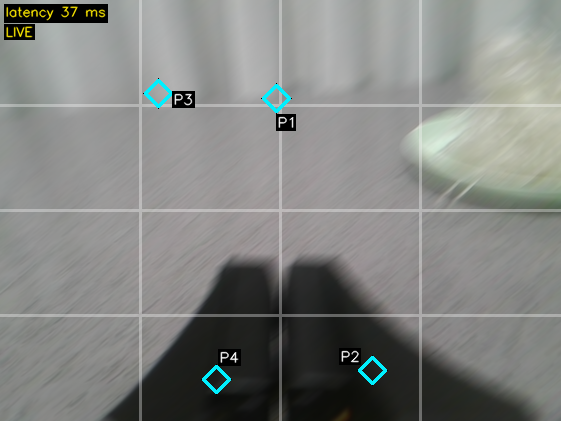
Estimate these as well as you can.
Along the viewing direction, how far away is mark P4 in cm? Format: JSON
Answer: {"answer_cm": 7.3}
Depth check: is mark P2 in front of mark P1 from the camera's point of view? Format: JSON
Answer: {"answer": true}
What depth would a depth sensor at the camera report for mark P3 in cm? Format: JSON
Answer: {"answer_cm": 74.9}
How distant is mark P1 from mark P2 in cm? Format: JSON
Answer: {"answer_cm": 62.3}
